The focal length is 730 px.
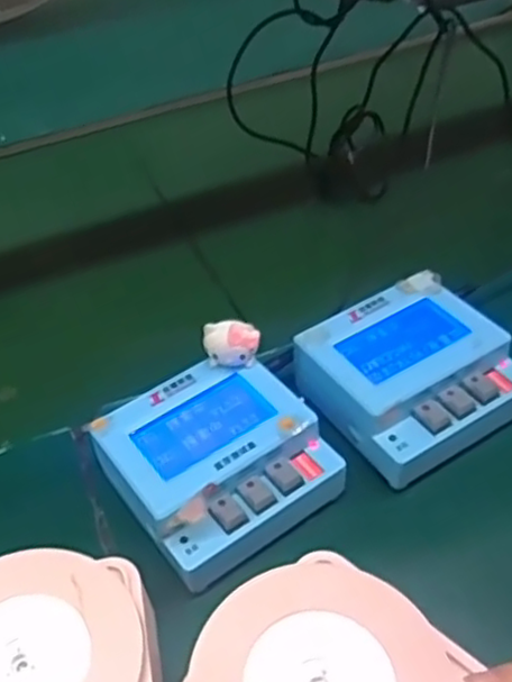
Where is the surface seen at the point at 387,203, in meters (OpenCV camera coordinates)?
(0.113, -0.117, 0.633)

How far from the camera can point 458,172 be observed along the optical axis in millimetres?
618

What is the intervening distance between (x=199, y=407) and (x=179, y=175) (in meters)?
0.34

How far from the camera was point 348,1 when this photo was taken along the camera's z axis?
0.50 meters

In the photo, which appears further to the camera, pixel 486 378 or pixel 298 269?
pixel 298 269

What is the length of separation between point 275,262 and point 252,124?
0.14 meters

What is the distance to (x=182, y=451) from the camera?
38.1 cm

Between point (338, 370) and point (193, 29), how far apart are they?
2.076ft

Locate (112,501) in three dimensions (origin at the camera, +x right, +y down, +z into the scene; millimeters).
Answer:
(-80, 89, 404)

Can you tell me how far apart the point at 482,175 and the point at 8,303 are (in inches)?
16.87

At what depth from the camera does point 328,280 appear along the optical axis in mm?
624

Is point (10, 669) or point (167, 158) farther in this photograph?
point (167, 158)

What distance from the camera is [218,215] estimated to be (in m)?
0.62

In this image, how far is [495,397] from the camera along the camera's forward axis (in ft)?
1.34

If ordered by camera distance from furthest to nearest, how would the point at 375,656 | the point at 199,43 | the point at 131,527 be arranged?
1. the point at 199,43
2. the point at 131,527
3. the point at 375,656

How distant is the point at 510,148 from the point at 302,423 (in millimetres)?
358

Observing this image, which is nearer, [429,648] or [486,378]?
[429,648]

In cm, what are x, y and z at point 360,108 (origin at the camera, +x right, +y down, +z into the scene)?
(9.0, -19.9, 63.2)

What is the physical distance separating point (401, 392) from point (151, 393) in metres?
0.14

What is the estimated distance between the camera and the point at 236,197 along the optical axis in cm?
63.2

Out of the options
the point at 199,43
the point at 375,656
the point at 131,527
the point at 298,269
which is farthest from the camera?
the point at 199,43

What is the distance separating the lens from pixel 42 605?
1.045 ft

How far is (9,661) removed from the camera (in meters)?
0.30
